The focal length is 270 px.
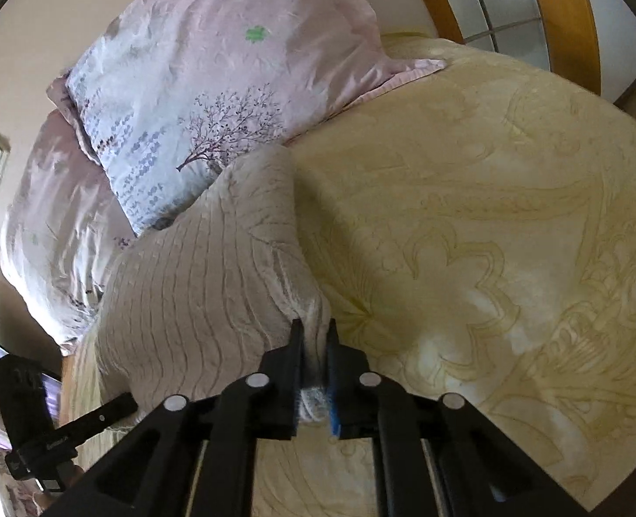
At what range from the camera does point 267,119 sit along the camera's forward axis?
0.837 feet

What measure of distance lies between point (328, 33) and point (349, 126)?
0.405 feet

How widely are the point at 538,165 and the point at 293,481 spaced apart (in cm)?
22.6

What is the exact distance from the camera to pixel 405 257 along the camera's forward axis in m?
0.142

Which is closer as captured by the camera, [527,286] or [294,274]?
[527,286]

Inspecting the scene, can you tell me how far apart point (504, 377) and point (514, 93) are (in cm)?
23.2

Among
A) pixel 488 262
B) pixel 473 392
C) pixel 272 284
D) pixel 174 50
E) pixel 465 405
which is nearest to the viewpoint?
pixel 465 405

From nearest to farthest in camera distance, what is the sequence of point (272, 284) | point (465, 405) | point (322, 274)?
point (465, 405), point (272, 284), point (322, 274)

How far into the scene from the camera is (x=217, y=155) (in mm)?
274

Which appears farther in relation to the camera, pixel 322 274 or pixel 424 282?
pixel 322 274

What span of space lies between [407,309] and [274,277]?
0.071 meters

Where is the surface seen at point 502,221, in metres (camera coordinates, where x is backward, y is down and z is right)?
(-0.120, -0.020, 0.100)

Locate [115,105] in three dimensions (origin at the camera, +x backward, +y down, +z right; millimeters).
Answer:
(-243, -210, -275)

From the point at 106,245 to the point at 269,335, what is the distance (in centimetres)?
38.9

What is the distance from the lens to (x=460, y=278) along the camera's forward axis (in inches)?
4.66

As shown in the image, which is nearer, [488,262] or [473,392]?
[473,392]

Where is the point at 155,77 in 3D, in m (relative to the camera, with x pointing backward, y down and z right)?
(-0.221, -0.214, -0.191)

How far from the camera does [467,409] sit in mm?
62

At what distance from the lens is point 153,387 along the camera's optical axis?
0.154m

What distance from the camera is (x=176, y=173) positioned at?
28.0 centimetres

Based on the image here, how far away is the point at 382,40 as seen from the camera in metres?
0.342

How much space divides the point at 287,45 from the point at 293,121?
0.088 metres

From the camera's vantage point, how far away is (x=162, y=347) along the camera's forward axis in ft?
0.531
